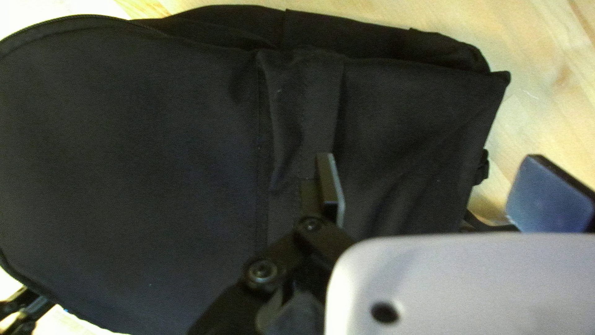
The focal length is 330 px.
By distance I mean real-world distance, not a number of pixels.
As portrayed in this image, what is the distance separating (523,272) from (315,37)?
25.8 cm

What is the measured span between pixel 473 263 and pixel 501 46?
328 millimetres

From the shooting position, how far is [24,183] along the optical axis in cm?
27.9

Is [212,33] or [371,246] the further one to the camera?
[212,33]

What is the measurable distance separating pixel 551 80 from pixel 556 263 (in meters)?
0.35

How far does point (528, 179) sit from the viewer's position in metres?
0.14

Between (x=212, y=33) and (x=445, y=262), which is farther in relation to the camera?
(x=212, y=33)

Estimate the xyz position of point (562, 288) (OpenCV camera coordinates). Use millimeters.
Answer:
(56, 26, 67)

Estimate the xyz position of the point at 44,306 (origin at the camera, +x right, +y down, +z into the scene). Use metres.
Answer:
(-0.240, 0.138, 0.316)

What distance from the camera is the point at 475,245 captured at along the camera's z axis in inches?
3.05

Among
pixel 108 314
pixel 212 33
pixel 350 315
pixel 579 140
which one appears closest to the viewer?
pixel 350 315

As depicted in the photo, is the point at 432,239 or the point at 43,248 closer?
the point at 432,239

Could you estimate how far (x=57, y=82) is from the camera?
258mm

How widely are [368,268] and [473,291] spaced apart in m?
0.02

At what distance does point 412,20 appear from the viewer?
307 millimetres

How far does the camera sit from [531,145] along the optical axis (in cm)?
35.7

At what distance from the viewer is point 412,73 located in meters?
0.24

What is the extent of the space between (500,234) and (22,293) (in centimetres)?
39.4

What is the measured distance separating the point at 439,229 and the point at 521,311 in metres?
0.22

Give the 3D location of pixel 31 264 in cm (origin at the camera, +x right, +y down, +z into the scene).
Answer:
(-24.1, 9.3, 30.2)

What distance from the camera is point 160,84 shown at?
0.850 ft

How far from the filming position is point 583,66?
0.33 m

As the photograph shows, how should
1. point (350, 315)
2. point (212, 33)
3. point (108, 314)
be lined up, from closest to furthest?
point (350, 315) → point (212, 33) → point (108, 314)
